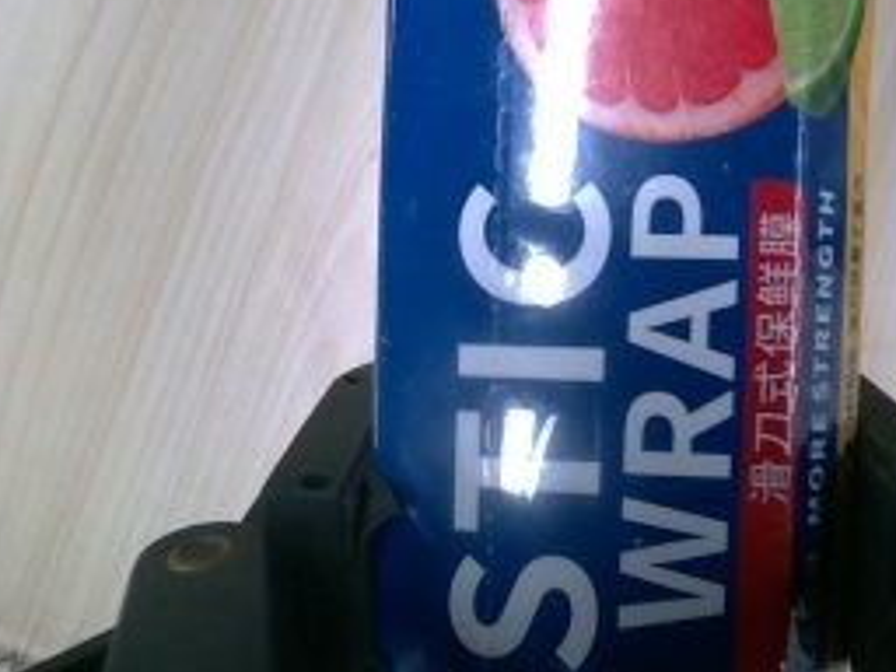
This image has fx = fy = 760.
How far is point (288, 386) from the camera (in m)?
0.259
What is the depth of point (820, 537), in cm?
7.2
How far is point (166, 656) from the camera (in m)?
0.054
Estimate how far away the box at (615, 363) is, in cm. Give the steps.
Physical size ≈ 4.6 cm
Endpoints: (380, 356), (853, 371)
Size in the image = √((853 - 380)² + (371 - 356)²) = 473 px
Depth = focal length × physical size / size in the image = 760 × 4.6 / 473 = 7.4 cm
